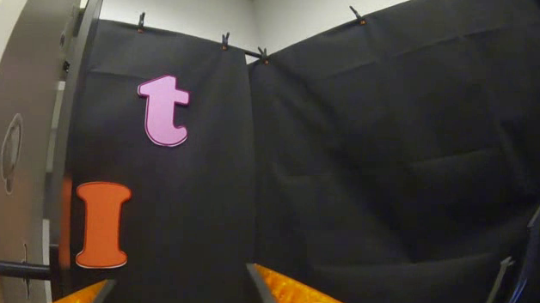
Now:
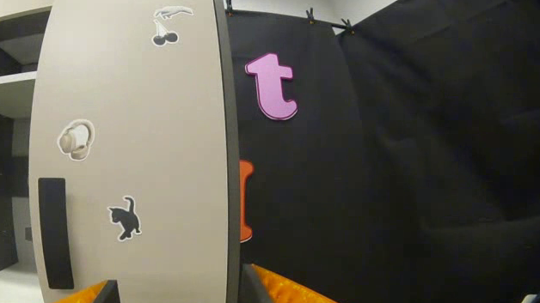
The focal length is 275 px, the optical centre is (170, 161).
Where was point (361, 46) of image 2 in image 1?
[271, 77]
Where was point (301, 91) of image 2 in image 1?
[194, 118]
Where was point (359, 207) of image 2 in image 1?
[244, 240]
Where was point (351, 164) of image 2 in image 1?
[238, 196]
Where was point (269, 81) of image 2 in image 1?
[161, 105]
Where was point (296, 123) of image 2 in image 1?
[182, 150]
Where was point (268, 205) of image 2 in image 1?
[143, 232]
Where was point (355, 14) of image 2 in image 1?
[276, 43]
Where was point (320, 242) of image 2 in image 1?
[198, 273]
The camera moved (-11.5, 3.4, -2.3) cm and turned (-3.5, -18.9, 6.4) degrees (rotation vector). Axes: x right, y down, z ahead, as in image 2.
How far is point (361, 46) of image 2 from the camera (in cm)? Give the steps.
Same point in image 1: (271, 77)
Lens distortion: too large to triangulate
Estimated depth ≈ 84.5 cm
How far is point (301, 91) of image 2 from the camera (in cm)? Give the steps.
Same point in image 1: (194, 118)
Lens distortion: too large to triangulate
Estimated depth ≈ 94.2 cm
